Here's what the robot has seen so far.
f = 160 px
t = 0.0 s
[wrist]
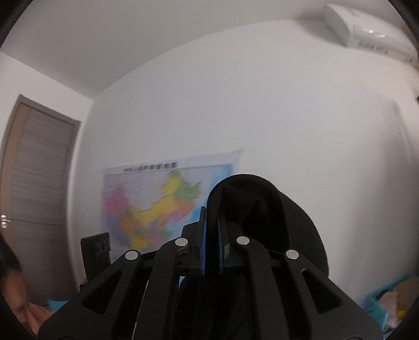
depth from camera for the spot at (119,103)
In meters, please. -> 1.194 m.
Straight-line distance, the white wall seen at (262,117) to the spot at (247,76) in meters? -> 0.285 m.
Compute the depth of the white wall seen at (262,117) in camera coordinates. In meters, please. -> 0.643 m.
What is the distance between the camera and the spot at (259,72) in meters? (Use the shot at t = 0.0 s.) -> 0.707 m.
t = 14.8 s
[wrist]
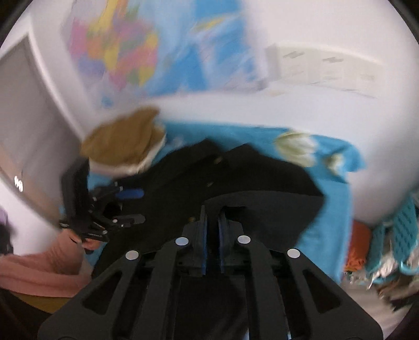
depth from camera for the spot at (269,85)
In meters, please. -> 0.308 m.
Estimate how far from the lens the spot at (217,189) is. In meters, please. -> 0.345 m.
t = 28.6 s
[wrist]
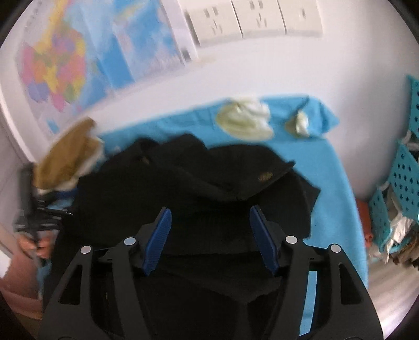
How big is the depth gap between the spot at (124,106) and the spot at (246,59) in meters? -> 0.115 m.
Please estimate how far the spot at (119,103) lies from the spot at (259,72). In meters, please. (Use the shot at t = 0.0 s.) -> 1.172 m.
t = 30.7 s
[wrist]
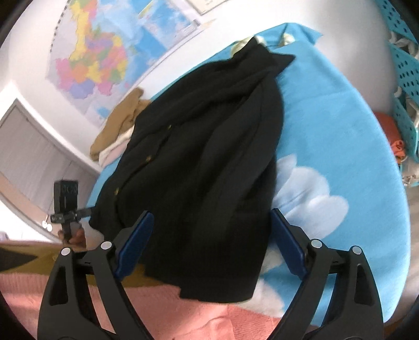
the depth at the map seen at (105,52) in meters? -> 0.430 m.
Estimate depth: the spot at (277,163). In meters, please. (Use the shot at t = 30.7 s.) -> 0.140 m.
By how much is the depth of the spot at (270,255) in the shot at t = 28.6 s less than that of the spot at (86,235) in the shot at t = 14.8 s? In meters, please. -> 0.125 m.
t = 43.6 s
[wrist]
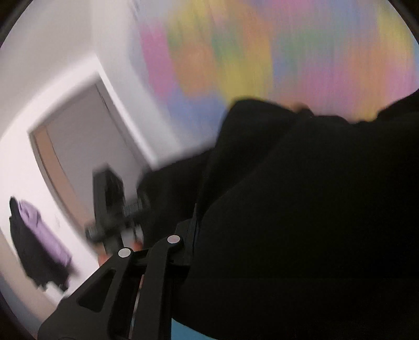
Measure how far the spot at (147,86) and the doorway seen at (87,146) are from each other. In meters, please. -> 1.051 m.
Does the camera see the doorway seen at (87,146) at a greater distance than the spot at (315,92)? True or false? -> True.
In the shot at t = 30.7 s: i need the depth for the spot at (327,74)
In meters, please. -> 0.148 m.
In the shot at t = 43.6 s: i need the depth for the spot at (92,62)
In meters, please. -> 1.104 m.
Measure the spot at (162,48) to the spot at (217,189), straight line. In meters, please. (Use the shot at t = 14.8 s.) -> 0.383 m.
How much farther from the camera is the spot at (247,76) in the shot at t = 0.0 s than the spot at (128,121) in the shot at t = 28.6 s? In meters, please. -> 0.327 m.
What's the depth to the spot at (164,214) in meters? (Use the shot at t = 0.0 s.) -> 0.709 m.
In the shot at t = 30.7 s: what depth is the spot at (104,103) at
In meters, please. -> 0.690 m.
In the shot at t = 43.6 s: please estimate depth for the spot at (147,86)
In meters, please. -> 0.523 m.
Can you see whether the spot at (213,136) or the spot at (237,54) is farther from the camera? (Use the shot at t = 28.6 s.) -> The spot at (213,136).
